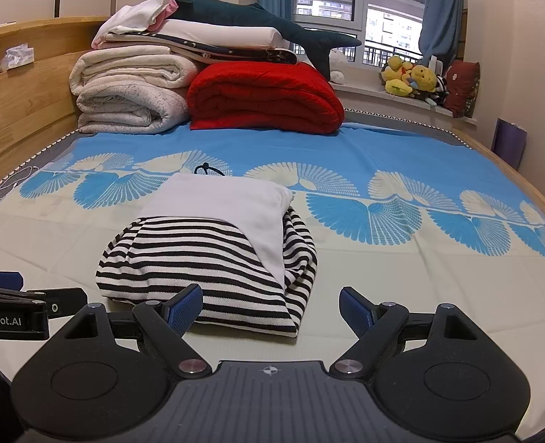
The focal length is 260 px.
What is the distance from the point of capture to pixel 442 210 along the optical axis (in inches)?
21.19

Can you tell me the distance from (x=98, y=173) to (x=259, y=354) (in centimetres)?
64.7

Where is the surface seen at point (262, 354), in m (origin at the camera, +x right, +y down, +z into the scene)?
(-0.011, 0.143, 0.262)

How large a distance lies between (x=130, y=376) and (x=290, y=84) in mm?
902

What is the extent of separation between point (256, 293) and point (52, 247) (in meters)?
0.410

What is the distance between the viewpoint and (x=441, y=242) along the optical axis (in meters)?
0.440

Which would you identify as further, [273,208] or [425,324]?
[273,208]

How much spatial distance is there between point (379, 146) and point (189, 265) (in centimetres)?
81.1

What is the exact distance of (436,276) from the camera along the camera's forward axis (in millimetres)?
367

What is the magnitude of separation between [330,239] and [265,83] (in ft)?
2.034

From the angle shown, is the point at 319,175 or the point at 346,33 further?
the point at 346,33

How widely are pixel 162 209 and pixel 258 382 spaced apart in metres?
0.353

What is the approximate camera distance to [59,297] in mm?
127

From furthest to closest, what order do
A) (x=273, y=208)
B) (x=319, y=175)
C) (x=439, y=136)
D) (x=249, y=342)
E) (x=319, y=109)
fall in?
(x=439, y=136), (x=319, y=109), (x=319, y=175), (x=273, y=208), (x=249, y=342)

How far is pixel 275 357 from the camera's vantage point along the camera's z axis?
261mm

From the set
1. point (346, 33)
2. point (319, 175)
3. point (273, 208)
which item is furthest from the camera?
point (346, 33)

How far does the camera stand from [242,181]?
41.8cm

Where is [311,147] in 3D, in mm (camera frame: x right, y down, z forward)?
(122, -230, 798)

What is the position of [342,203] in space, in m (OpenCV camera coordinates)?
(0.143, -0.037, 0.533)

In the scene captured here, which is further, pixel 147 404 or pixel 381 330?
pixel 381 330

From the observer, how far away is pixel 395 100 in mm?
1241

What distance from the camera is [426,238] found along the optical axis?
0.449 meters

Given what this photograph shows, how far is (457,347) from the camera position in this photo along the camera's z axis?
0.176 ft
